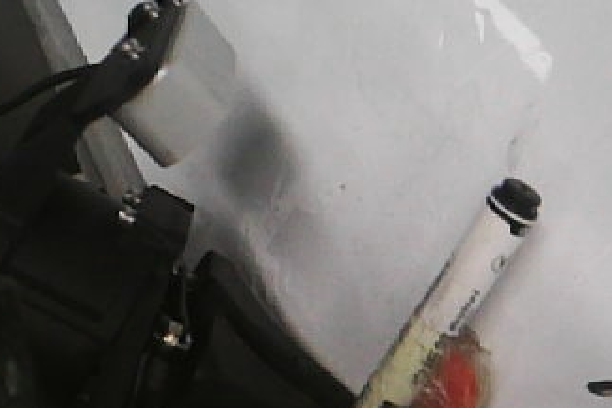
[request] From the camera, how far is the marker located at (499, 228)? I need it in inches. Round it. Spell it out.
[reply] Eleven inches.
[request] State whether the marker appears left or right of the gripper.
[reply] Right.
